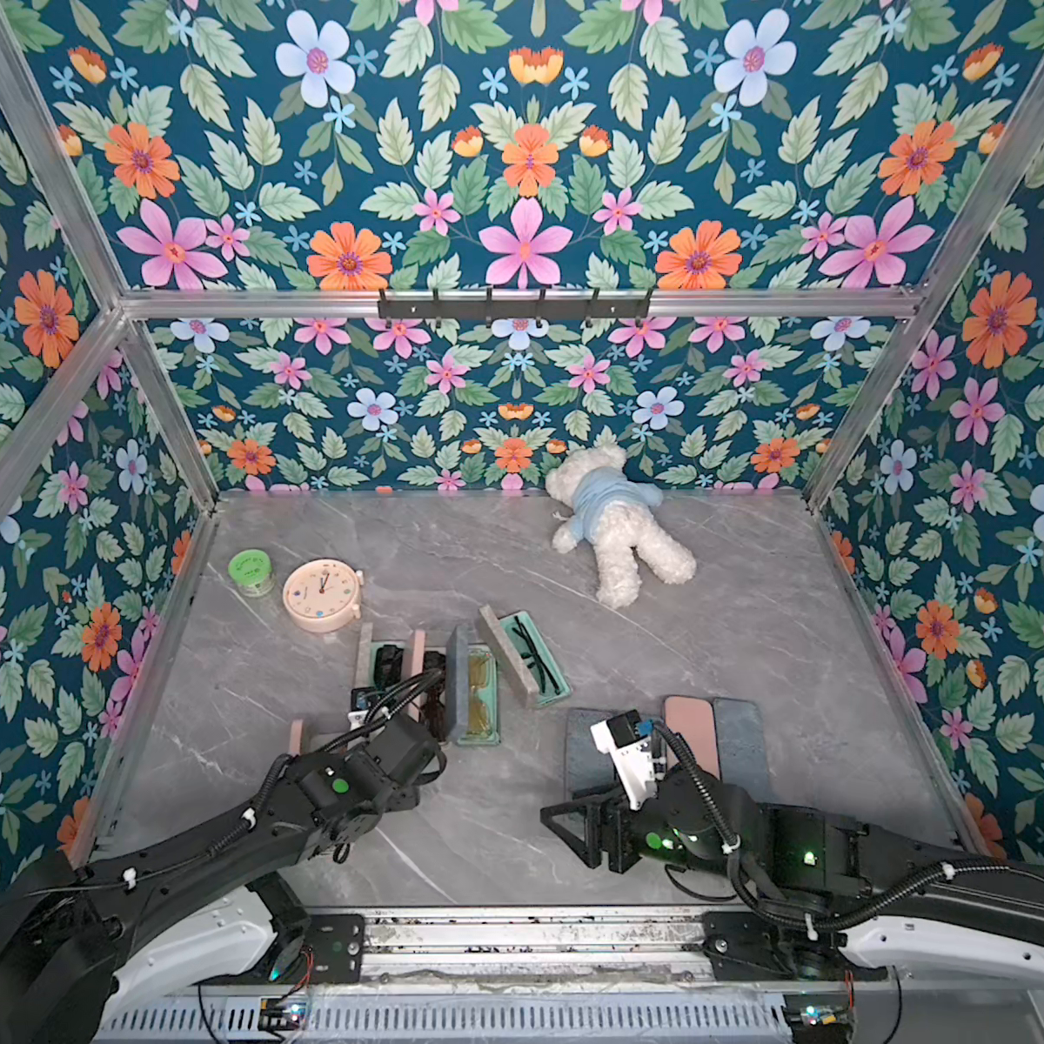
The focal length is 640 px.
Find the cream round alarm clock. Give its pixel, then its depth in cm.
(321, 594), 104.7 cm
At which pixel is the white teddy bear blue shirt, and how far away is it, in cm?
(604, 503), 108.3 cm
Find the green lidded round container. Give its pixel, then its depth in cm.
(250, 570), 105.1 cm
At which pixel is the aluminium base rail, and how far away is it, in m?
(403, 950), 0.761 m
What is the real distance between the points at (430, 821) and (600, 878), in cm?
22.9
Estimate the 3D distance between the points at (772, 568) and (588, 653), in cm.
38.4
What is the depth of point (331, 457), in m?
1.201
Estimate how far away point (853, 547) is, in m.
1.160
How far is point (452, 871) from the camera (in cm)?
81.3
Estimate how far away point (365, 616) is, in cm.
105.2
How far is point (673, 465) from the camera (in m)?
1.222
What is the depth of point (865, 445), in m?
1.124
